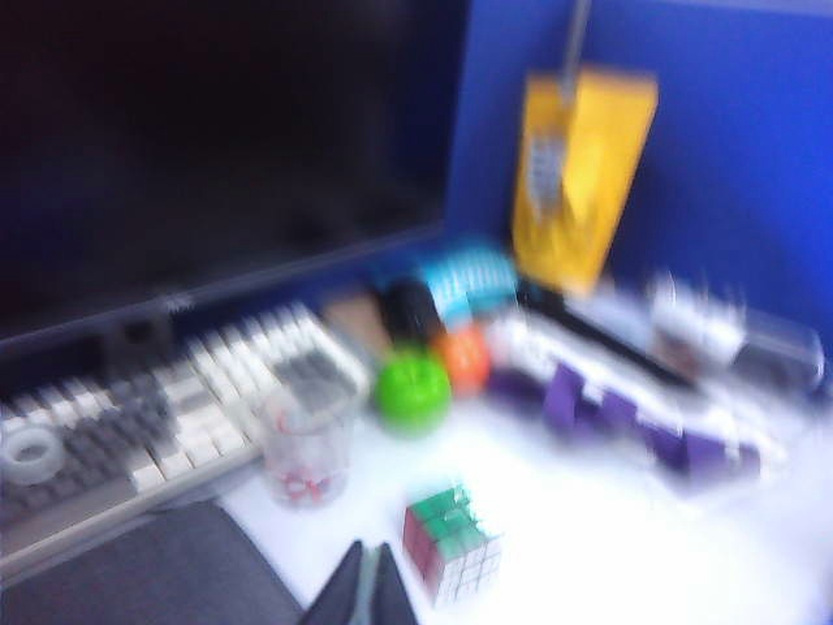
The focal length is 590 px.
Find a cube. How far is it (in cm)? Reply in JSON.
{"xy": [452, 546], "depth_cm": 43.2}
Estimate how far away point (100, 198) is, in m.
0.403
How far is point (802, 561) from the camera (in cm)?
51.0
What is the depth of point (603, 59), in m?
0.842
